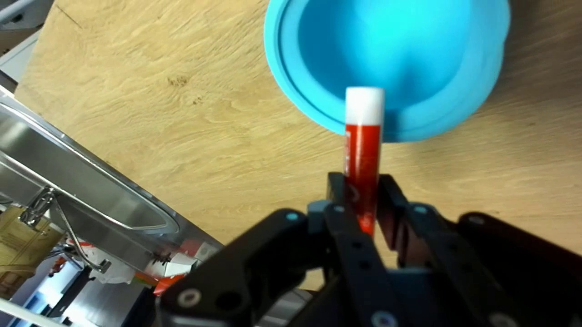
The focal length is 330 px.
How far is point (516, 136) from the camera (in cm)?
22.8
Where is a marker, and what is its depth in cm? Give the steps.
Position in the image: (363, 149)
Opposite edges: (345, 161), (379, 162)
Span in the image = √((379 - 345)² + (162 - 161)²) = 34 px
Physical span ≈ 1.6 cm
Distance from the camera = focal length × physical span / span in the image = 330 × 1.6 / 34 = 15.5 cm
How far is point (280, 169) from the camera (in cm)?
36.9
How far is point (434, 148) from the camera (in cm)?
26.2
